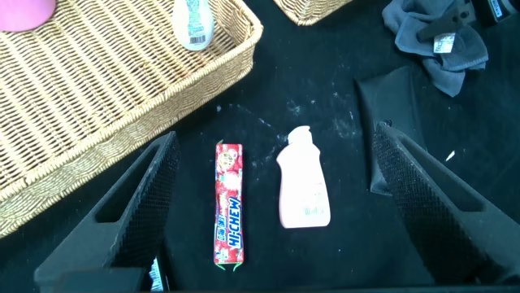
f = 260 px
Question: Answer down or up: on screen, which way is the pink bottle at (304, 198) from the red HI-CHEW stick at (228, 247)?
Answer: up

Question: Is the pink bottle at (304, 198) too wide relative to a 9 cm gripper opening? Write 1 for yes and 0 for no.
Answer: 0

